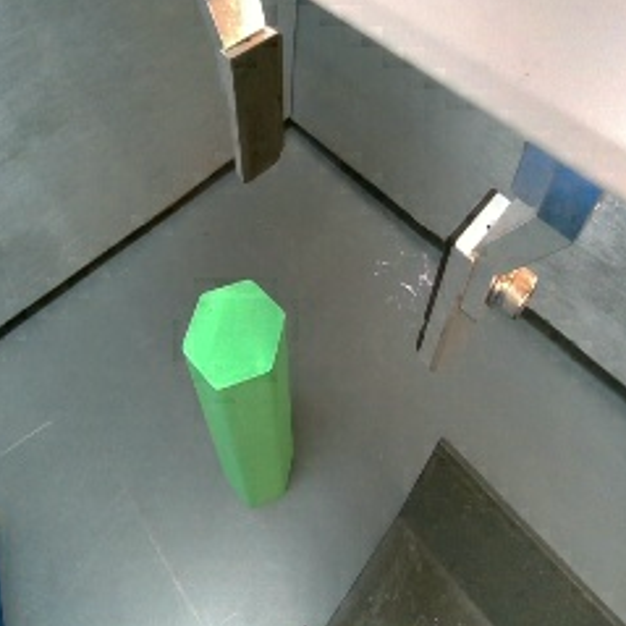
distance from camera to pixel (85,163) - 30.2 centimeters
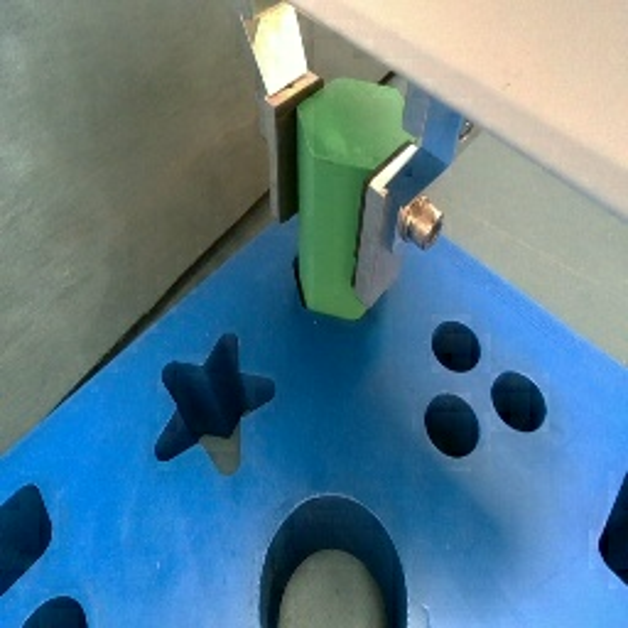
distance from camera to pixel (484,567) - 11.3 centimeters
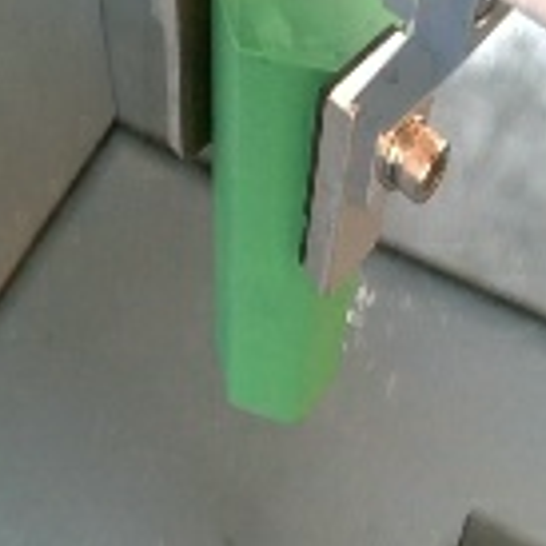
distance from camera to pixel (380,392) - 32.6 centimeters
